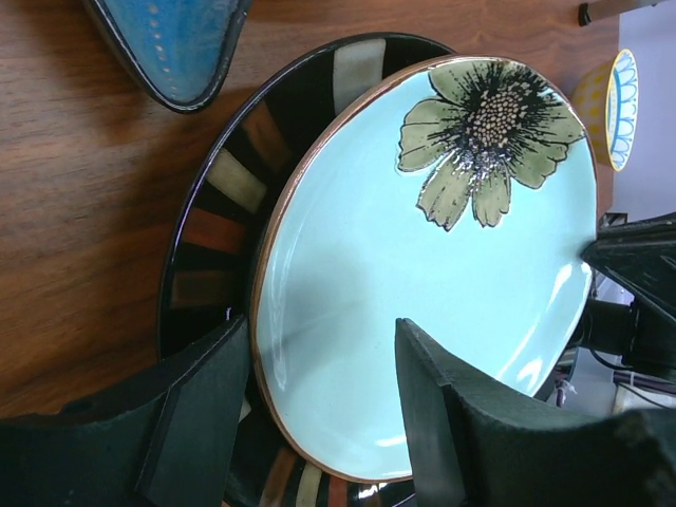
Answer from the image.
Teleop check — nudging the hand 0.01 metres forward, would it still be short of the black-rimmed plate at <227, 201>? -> yes
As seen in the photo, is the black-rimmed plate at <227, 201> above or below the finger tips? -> above
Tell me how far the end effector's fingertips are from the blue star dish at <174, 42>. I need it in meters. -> 0.107 metres
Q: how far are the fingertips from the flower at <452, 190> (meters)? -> 0.090 metres
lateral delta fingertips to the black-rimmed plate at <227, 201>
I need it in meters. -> left by 0.029 metres
